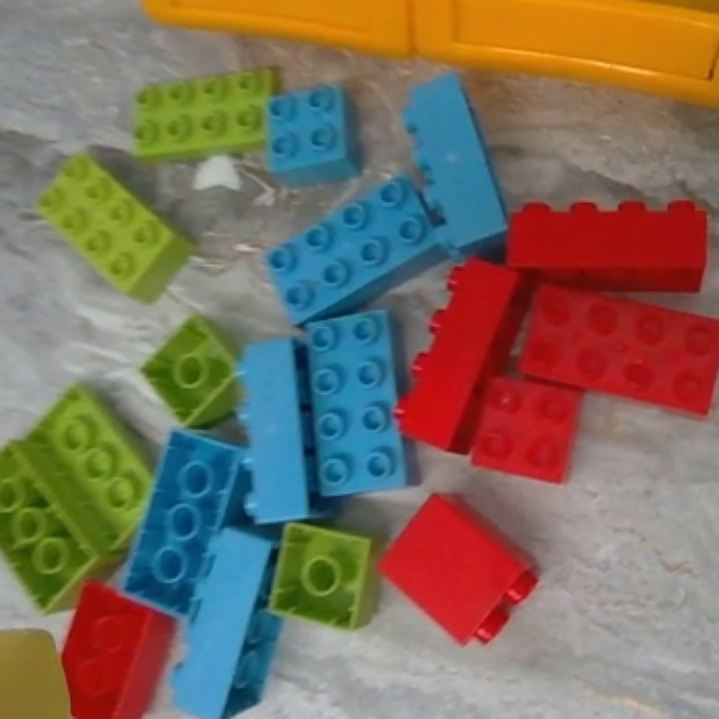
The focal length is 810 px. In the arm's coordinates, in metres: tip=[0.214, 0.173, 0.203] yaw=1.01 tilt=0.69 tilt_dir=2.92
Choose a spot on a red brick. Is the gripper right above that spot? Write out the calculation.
Red brick: pixel (459, 569)
Spot straight below the gripper: (597, 568)
Offset right in the image ≈ -0.040 m
Offset up in the image ≈ 0.002 m
Image right, in the arm's axes = (cos(yaw), sin(yaw)) = (cos(1.01), sin(1.01)) = (0.532, 0.847)
Image up, in the arm's axes = (-sin(yaw), cos(yaw)) = (-0.847, 0.532)
Move = offset right × image right + offset up × image up = -0.040 × (0.532, 0.847) + 0.002 × (-0.847, 0.532) = (-0.023, -0.033) m
Target = tip + move = (0.214, 0.173) + (-0.023, -0.033) = (0.191, 0.140) m
Length of the move = √((-0.023)² + (-0.033)²) = 0.040 m
Lined up (within 0.02 m)? 0.040 ≥ 0.02, so no
